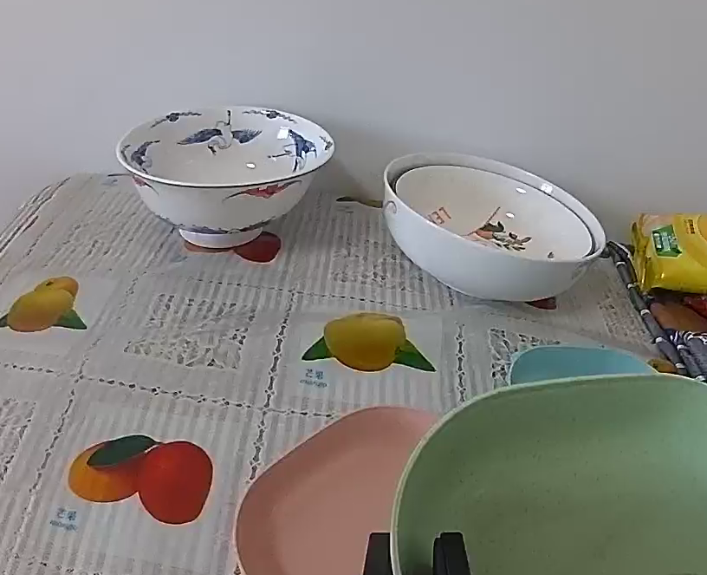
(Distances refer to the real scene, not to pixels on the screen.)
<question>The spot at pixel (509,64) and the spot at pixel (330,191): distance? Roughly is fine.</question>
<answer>Approximately 226 millimeters.</answer>
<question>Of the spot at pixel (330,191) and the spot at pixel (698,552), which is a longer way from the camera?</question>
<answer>The spot at pixel (330,191) is further.</answer>
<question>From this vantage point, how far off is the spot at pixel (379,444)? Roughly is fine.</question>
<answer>278 millimeters, roughly.</answer>
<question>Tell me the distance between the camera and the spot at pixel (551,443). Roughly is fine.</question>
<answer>The spot at pixel (551,443) sits about 140 millimeters away.</answer>
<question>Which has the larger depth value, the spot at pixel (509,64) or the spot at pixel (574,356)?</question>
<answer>The spot at pixel (509,64), by depth.</answer>
